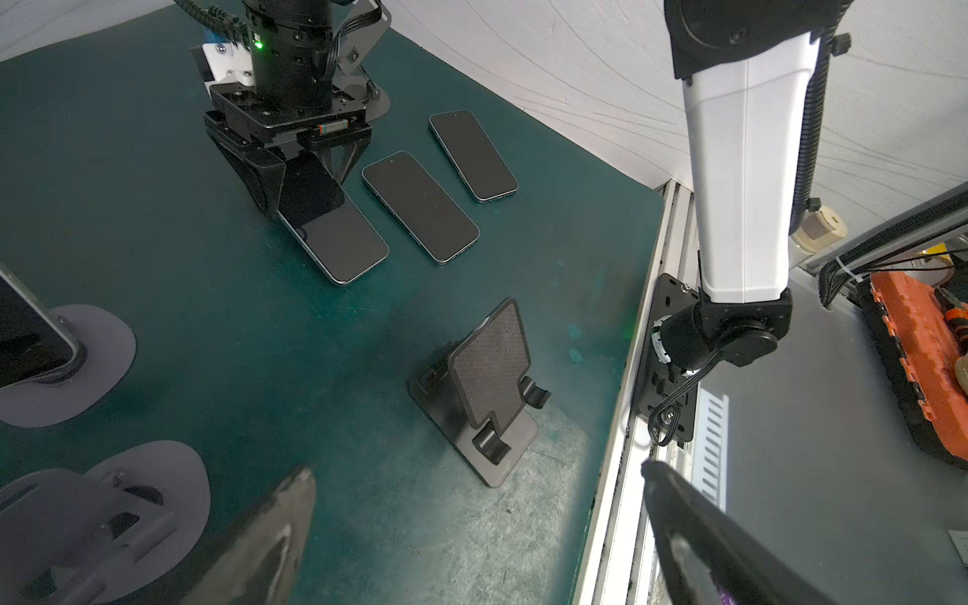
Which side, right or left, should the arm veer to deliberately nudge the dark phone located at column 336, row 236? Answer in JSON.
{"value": "left"}
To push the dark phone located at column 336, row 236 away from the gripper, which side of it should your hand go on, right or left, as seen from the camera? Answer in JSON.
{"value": "right"}
